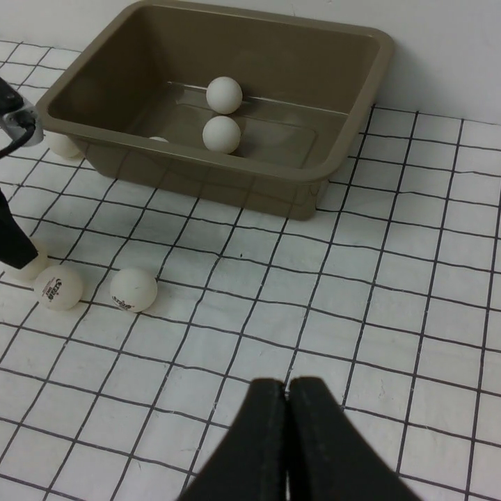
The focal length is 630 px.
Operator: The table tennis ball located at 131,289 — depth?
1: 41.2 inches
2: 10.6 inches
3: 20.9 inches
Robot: 3
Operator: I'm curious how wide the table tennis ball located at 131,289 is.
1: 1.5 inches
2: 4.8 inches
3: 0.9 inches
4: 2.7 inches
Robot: 1
